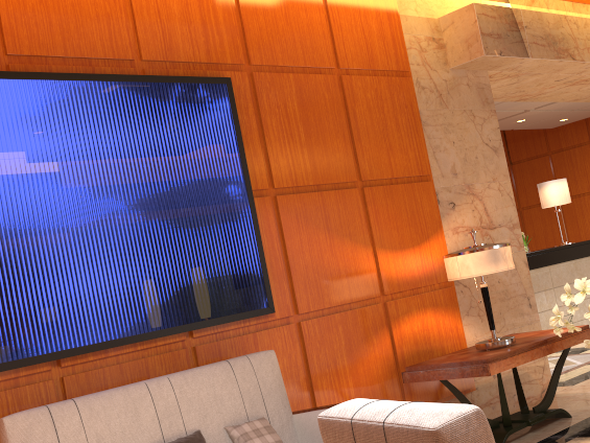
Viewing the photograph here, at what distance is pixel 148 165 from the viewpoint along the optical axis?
5175 mm

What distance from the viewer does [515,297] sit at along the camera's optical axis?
24.1 feet

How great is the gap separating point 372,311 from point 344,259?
1.35ft

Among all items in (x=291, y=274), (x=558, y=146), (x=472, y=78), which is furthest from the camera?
(x=558, y=146)

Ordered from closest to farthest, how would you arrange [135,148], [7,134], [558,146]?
[7,134] < [135,148] < [558,146]

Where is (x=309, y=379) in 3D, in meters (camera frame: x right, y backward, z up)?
(0.09, -5.74, -0.98)

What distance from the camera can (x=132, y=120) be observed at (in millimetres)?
5161

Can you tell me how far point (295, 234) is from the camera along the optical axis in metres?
5.86

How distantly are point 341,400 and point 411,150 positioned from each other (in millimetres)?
1964

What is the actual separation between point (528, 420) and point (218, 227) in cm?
241

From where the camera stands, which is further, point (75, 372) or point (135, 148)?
point (135, 148)

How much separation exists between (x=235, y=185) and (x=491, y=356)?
6.16ft

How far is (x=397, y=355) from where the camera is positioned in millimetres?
6267

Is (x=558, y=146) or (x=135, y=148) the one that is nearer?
(x=135, y=148)

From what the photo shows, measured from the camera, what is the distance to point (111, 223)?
4.96 metres

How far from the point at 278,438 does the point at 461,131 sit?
11.0 feet

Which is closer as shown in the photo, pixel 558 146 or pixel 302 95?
pixel 302 95

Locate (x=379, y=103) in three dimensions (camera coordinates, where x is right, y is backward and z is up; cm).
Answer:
(61, -662, 85)

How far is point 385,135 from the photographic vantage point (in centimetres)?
660

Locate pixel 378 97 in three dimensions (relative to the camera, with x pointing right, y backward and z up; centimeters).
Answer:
(60, -662, 89)

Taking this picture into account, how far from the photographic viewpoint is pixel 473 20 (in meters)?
7.11

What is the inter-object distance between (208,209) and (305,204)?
0.81 meters

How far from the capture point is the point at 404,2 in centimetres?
710
